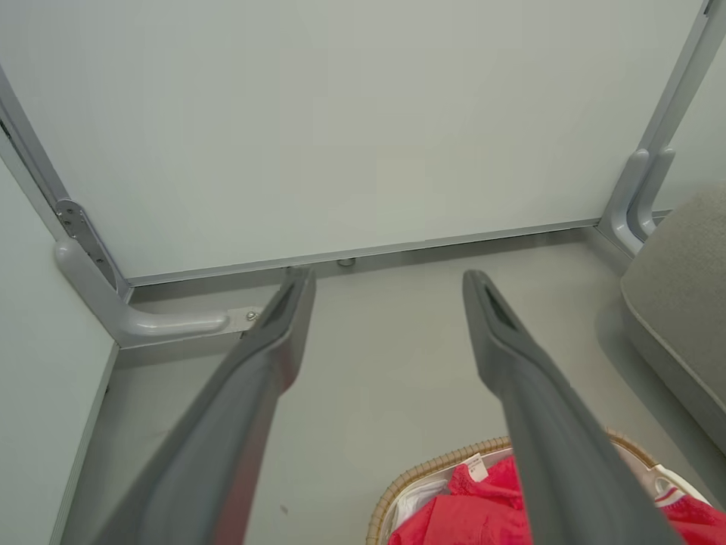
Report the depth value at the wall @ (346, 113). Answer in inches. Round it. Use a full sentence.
The camera is separated from the wall @ (346, 113) by 20 in.
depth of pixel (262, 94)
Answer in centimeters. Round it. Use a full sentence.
The estimated depth of pixel (262, 94) from the camera is 46 cm.
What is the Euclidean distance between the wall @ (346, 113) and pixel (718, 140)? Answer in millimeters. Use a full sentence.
The straight-line distance between the wall @ (346, 113) and pixel (718, 140) is 755 mm.
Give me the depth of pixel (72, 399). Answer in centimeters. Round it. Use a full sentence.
Pixel (72, 399) sits 42 cm from the camera.
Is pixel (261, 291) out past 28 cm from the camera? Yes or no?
Yes.
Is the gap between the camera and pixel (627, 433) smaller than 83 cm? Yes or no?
Yes.
